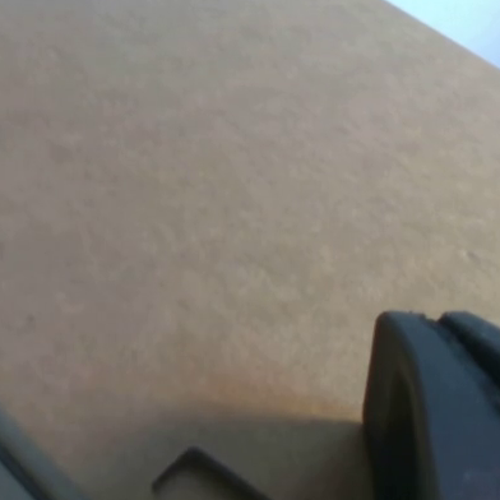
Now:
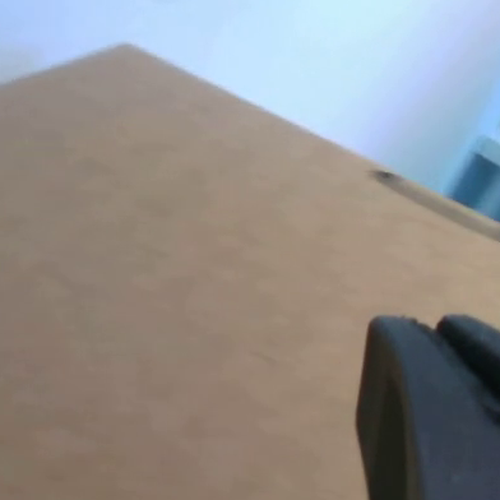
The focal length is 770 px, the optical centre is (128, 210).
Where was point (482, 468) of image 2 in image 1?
on the gripper
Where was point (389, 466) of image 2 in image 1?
on the gripper
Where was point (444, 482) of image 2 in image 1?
on the gripper
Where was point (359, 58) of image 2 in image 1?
[480, 1]
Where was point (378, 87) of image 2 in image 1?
[489, 41]
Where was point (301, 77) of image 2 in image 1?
[421, 6]
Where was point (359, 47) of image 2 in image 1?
out of view
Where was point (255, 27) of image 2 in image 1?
out of view
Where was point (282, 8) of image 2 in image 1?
out of view
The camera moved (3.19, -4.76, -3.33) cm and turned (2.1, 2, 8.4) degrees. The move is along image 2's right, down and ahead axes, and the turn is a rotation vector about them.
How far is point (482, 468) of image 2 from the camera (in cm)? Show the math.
Match in image 1: it moves with the camera, so can't triangulate
Estimated depth ≈ 6.8 cm
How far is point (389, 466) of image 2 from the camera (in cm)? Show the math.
Match in image 1: it moves with the camera, so can't triangulate
Estimated depth ≈ 6.9 cm
